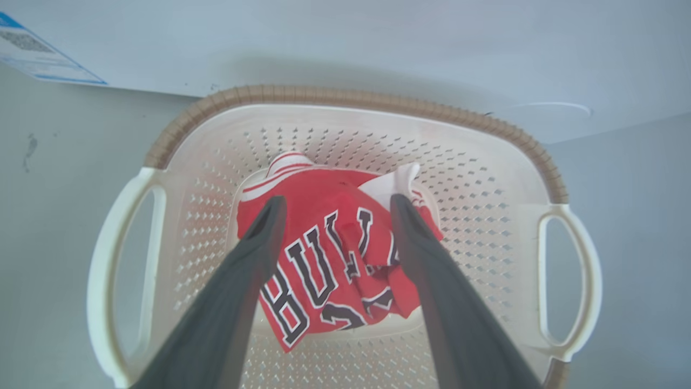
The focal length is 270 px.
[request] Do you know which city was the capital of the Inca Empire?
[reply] Cusco, in present-day Peru, was the capital of the Inca Empire.
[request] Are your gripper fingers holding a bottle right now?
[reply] No, there's no bottle.
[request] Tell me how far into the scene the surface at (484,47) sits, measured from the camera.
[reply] Approximately 164 millimetres
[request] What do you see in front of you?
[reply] I see a white perforated basket with two handles and a tan rim, holding a crumpled red sports jersey with black and white lettering, with my two gripper fingers above it.
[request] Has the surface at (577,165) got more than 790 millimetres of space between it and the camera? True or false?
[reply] False
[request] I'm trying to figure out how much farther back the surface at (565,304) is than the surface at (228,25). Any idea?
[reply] Approximately 194 millimetres
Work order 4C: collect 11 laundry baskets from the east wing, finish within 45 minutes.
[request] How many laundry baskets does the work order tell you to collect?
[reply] The work order says to collect 11 laundry baskets.
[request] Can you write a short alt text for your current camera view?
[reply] A red jersey lies in a white laundry basket beneath two dark gripper fingers.
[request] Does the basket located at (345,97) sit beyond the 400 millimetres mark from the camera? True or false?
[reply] False
